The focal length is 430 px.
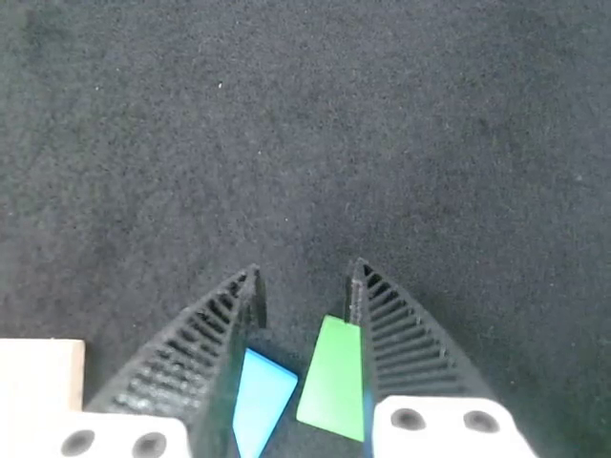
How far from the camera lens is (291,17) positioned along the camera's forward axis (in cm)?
17.2

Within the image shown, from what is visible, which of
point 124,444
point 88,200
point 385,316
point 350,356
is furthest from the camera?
point 88,200

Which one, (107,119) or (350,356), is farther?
(107,119)

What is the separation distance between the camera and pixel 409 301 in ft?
0.35

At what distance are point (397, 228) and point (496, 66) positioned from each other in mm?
73

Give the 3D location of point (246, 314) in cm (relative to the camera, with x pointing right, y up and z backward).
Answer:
(-1.4, -2.4, -11.4)

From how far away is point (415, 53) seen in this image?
0.17m

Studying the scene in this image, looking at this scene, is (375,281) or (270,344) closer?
(375,281)

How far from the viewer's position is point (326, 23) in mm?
171

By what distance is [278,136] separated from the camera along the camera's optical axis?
0.543 ft

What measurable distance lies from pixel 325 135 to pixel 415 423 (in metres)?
0.11

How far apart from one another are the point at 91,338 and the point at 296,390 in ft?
0.25

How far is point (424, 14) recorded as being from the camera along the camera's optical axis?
169 millimetres

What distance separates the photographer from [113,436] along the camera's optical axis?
0.238ft

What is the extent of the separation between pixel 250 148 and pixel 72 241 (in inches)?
2.99

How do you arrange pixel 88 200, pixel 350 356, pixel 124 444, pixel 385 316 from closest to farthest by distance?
pixel 124 444 → pixel 385 316 → pixel 350 356 → pixel 88 200

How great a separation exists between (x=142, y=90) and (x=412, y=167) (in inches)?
4.30

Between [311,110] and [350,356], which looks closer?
[350,356]

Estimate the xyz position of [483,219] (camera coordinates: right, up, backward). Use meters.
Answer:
(0.066, 0.001, -0.157)

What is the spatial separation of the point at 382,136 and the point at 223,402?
11.0 centimetres

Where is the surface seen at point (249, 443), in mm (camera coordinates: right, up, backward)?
(-17, -73, -143)

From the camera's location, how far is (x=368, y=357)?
9.4cm

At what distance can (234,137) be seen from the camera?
0.17 meters
